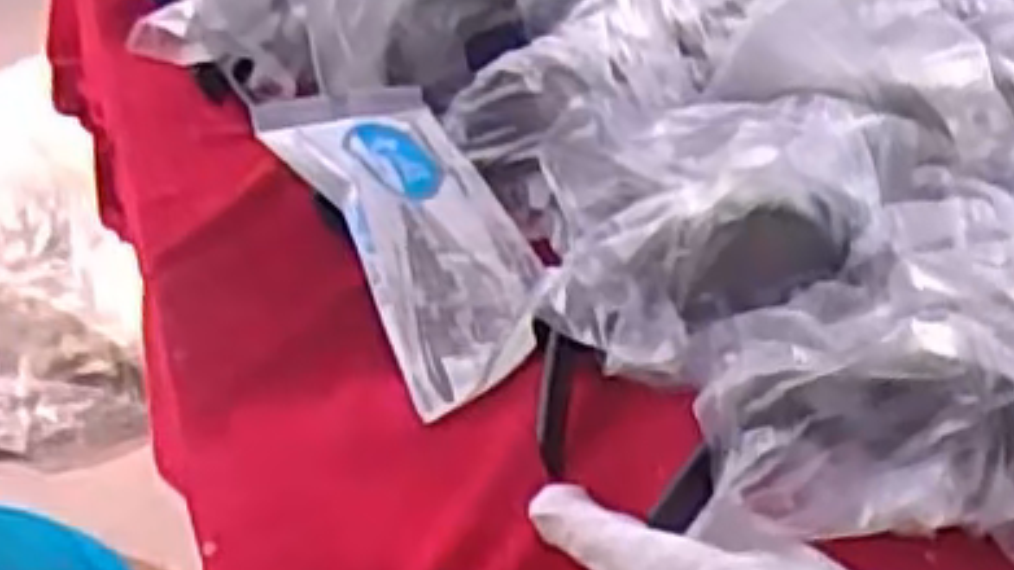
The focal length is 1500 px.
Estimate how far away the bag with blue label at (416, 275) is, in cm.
60.4
